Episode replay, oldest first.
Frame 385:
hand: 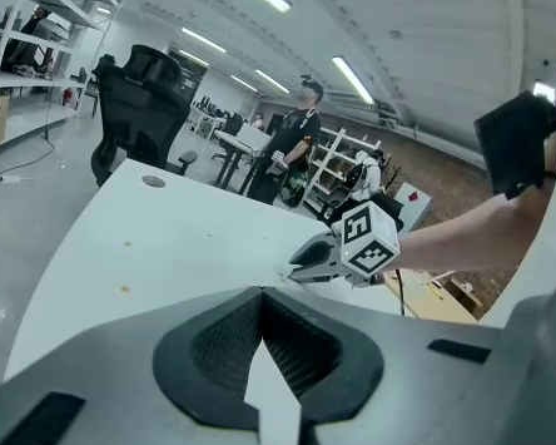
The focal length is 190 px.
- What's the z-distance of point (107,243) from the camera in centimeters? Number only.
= 19
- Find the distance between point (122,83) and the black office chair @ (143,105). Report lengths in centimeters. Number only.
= 14
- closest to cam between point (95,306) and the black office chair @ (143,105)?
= point (95,306)
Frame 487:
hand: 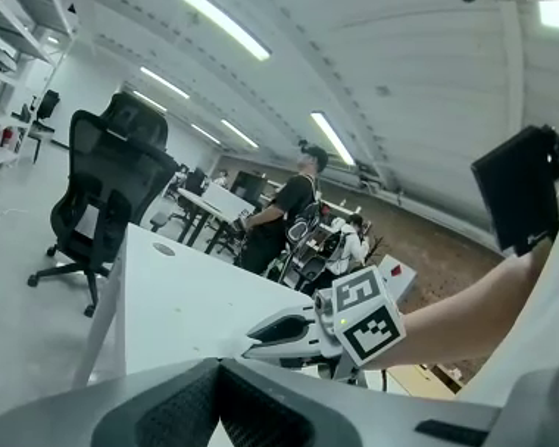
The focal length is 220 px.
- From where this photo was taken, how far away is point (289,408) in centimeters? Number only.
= 6
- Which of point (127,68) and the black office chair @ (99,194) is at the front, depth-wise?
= black office chair @ (99,194)
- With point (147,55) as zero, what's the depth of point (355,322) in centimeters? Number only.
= -347
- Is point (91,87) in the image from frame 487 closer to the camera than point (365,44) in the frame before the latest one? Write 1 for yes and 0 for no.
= 0
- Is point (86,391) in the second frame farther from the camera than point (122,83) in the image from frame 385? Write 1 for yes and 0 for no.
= 0
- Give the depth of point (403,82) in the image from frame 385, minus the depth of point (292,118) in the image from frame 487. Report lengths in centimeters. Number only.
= -199
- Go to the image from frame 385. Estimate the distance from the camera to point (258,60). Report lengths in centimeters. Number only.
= 394
